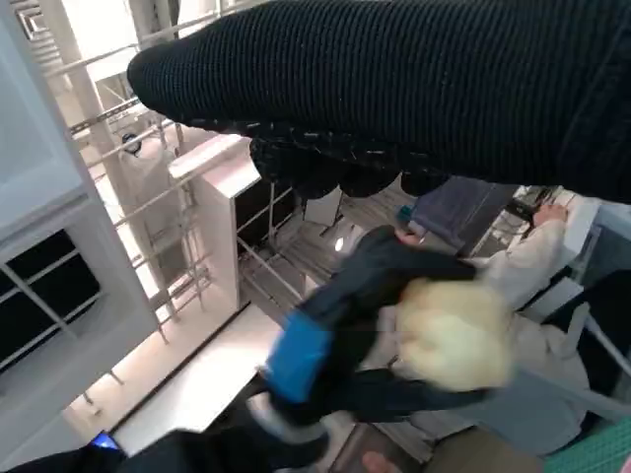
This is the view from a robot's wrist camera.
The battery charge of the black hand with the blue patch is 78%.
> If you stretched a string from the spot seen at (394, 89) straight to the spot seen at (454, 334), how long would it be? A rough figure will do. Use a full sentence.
The estimated distance from the spot seen at (454, 334) to the spot seen at (394, 89) is 0.13 meters.
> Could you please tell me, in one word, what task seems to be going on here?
Grasping
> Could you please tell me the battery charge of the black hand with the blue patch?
Its battery charge is 78%.
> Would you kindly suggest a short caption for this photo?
Robot hand at work indoors
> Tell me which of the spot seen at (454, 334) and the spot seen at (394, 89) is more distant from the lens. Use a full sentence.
Depth comparison of the spot seen at (454, 334) and the spot seen at (394, 89): the farther is the spot seen at (454, 334).
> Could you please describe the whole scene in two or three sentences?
A dark, ribbed, finger-like shape fills the top of the view, and below it a blurry black hand with a blue patch is by a rounded, pale yellow object. Behind them is a bright indoor space with white furniture, metal bars and cluttered equipment. People in white clothing can be seen in the background.
